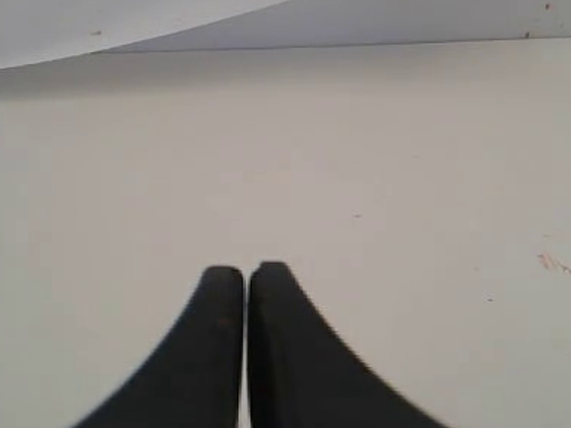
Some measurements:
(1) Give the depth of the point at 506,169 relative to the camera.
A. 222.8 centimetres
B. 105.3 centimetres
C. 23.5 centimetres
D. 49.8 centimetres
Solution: D
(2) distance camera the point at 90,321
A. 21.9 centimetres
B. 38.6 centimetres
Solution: B
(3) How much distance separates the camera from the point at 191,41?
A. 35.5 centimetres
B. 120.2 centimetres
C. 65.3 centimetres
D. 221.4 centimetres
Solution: C
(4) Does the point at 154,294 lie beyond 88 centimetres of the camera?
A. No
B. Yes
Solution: A
